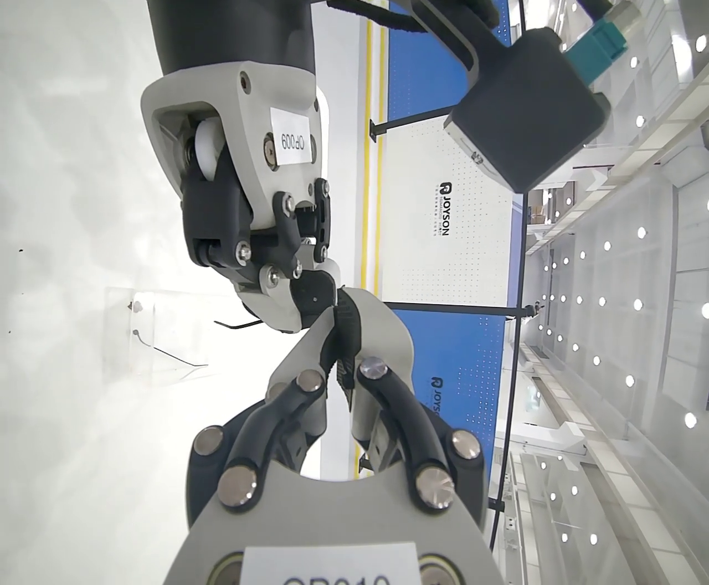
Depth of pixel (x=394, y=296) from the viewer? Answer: 2.07 meters
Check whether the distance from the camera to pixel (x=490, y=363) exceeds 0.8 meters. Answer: yes
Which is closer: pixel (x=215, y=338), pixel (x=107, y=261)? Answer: pixel (x=107, y=261)
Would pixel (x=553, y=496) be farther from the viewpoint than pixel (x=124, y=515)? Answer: yes
